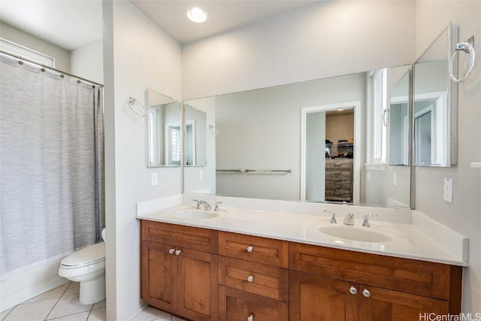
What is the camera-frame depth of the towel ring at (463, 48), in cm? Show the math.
Opposite edges: (462, 41), (459, 82)
Real span parallel to the image plane ≈ 17.6 cm
Apparent span = sqrt((462 - 459)^2 + (82 - 41)^2) = 41 px
Focal length ≈ 190 px
Depth = focal length * real span / apparent span = 190 * 17.6 / 41 = 81.6 cm
